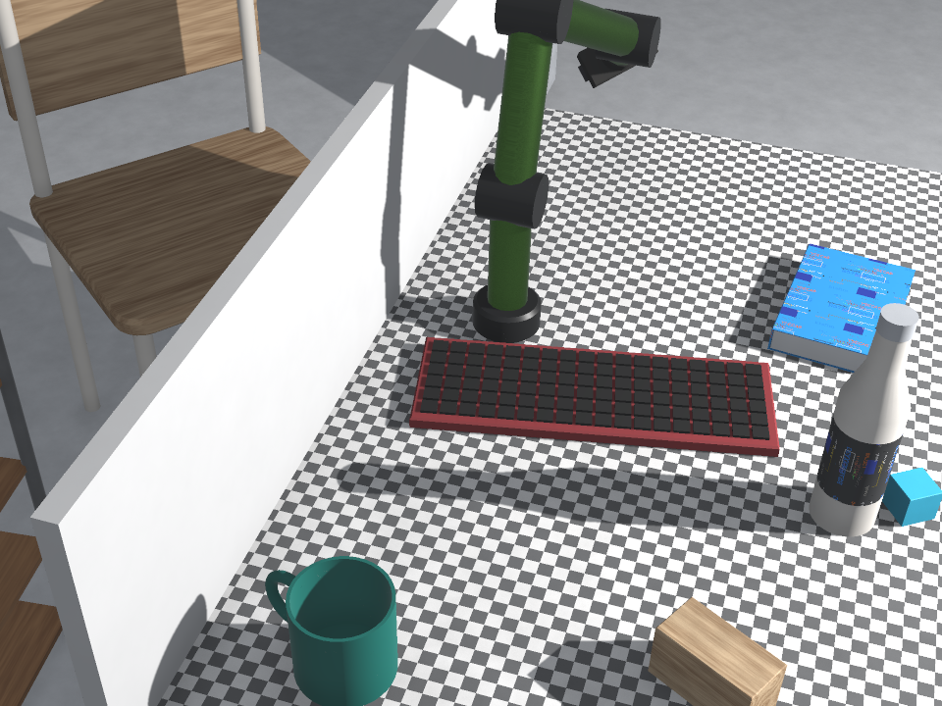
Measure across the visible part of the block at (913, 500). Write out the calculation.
True size ≈ 4.8 cm
Edge pixels: (906, 470), (918, 522)
Size in pixels = √((918 - 906)² + (522 - 470)²) = 53 px
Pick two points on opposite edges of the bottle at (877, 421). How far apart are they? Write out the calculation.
True size ≈ 5.9 cm
Edge pixels: (835, 408), (904, 430)
Size in pixels = √((904 - 835)² + (430 - 408)²) = 72 px
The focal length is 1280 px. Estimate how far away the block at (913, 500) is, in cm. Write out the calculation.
Distance from the camera = focal length · true size / size in pixels = 1280 · 4.8 / 53 = 115.9 cm
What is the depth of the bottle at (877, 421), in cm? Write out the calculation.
Distance from the camera = focal length · true size / size in pixels = 1280 · 5.9 / 72 = 104.9 cm
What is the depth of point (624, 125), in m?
1.73
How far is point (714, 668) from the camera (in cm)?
97.3
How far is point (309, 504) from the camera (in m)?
1.17
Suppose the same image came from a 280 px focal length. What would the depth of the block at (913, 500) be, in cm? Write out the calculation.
Distance from the camera = focal length · true size / size in pixels = 280 · 4.8 / 53 = 25.4 cm
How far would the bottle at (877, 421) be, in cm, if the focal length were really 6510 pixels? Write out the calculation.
Distance from the camera = focal length · true size / size in pixels = 6510 · 5.9 / 72 = 533.5 cm
